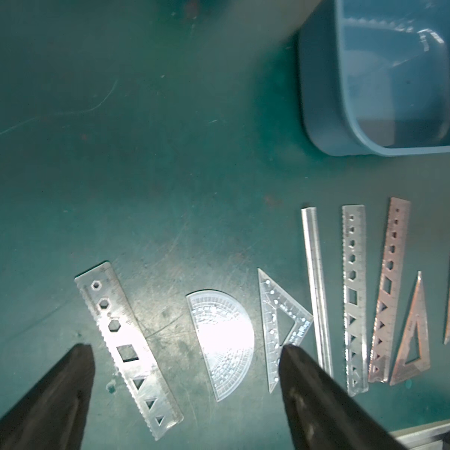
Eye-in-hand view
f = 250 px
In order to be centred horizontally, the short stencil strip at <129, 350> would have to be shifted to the right.
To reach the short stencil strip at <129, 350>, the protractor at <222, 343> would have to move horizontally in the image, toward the left.
